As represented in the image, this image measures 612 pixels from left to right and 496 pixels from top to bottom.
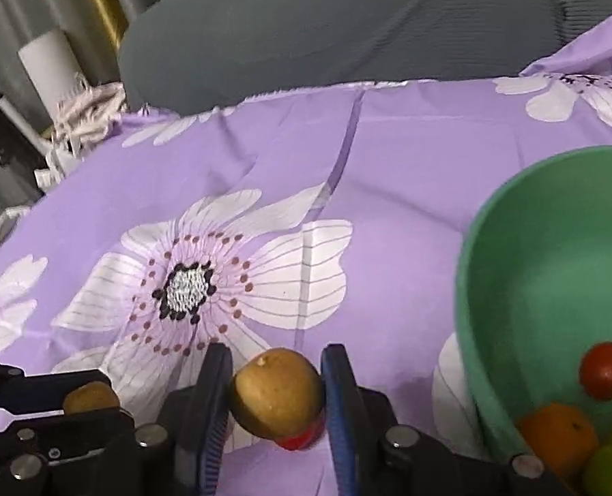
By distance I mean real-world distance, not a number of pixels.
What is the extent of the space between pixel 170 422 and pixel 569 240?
0.227 metres

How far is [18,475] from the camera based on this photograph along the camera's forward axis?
0.188ft

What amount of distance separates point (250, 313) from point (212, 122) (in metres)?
0.358

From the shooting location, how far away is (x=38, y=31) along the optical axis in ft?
3.551

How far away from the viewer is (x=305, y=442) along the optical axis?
7.45 inches

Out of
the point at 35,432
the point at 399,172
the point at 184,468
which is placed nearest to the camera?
the point at 184,468

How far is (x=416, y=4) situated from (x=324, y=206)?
38.2 centimetres

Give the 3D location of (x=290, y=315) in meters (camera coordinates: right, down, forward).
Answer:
(-0.009, 0.041, 0.254)

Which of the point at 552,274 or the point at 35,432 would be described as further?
the point at 552,274

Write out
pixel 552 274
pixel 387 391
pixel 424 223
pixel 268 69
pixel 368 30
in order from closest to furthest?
1. pixel 387 391
2. pixel 552 274
3. pixel 424 223
4. pixel 368 30
5. pixel 268 69

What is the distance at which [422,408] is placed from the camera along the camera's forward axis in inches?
6.60

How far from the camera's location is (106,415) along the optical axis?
14.8 cm

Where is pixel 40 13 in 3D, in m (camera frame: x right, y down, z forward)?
(-0.879, -0.800, 1.040)

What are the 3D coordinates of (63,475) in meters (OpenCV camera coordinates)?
(-0.048, 0.046, 0.065)

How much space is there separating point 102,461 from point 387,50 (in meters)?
0.589

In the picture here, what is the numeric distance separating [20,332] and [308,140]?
0.357 metres

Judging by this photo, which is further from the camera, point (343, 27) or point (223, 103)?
point (223, 103)

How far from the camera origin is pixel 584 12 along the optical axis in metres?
0.396

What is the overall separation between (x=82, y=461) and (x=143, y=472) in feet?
0.055

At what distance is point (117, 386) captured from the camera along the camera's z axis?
0.834 feet

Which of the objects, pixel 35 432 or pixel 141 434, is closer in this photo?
pixel 141 434

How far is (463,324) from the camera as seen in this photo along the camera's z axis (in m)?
0.136

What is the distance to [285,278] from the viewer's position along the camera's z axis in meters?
0.267
